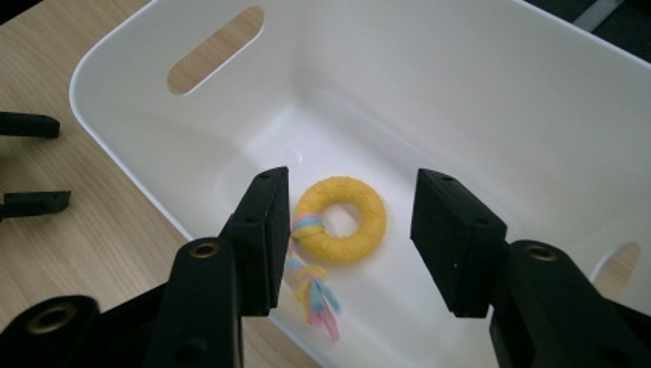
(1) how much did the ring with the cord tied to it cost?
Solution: can't tell from the photo
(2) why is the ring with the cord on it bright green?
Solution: it isn't green, the ring is yellow.
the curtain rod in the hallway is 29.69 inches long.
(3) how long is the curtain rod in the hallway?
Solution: the curtain rod is 29.69 inches long.
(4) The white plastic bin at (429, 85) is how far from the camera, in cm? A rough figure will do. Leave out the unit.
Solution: 23
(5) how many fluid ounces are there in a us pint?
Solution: there are 16 us fluid ounces in a us pint.
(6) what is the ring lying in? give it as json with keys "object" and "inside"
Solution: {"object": "ring", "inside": "white plastic bin"}
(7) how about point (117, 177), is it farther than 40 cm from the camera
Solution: no
